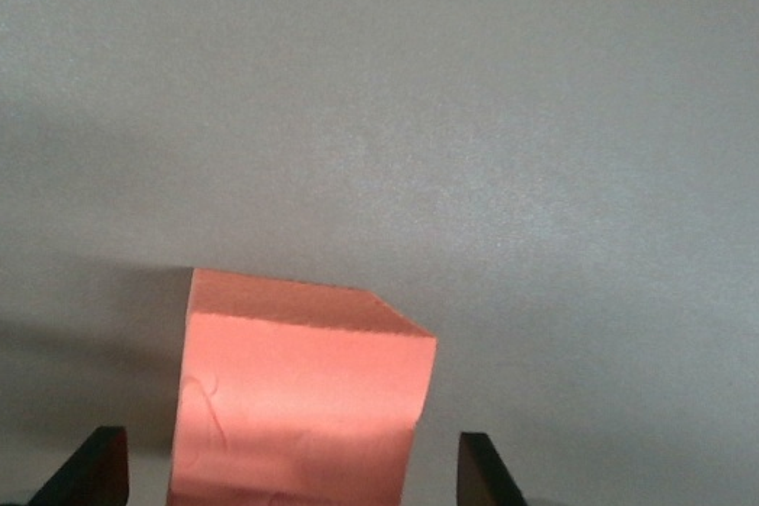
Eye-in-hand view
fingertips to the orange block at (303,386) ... 0.051 metres
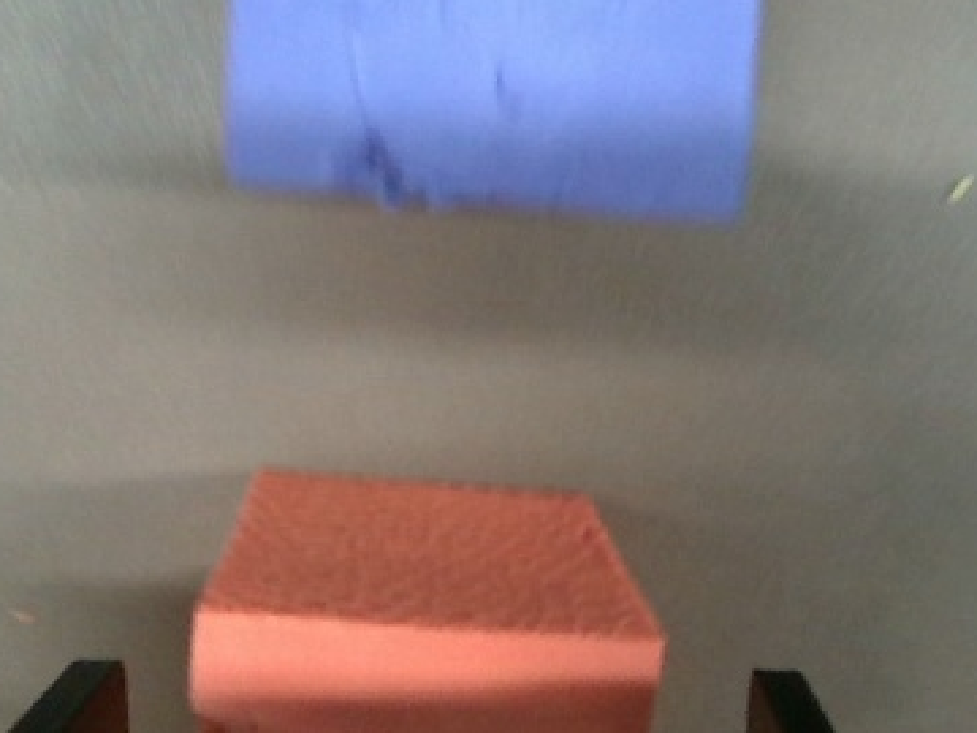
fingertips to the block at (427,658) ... 0.041 metres
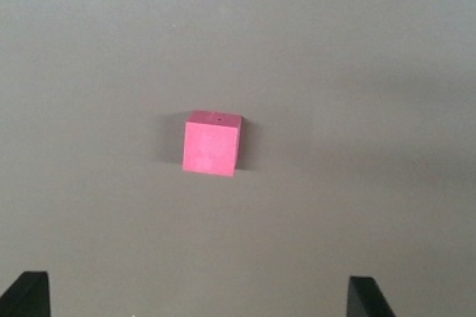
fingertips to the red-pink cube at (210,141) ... 0.411 metres
